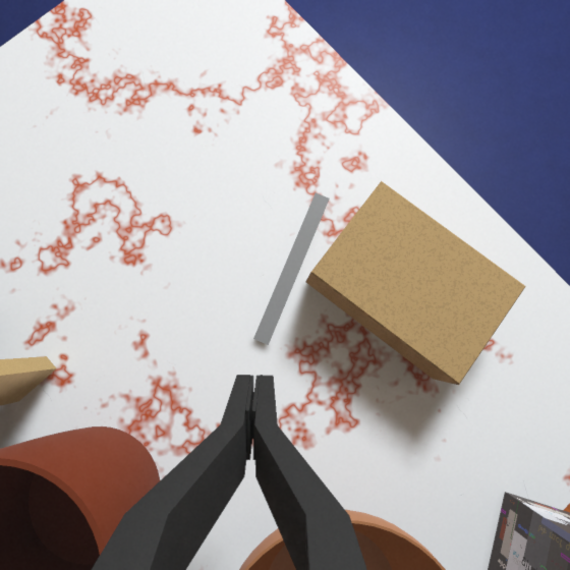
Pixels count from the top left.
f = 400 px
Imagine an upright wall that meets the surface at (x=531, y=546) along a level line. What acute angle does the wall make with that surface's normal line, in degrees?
90

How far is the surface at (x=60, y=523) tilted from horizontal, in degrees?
0

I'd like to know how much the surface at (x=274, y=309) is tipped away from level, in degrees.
0

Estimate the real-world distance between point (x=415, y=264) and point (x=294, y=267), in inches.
2.7

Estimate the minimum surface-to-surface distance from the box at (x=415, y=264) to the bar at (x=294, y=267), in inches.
0.2

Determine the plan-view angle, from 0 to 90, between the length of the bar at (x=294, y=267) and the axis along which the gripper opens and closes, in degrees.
68

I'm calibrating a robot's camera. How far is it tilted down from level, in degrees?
82

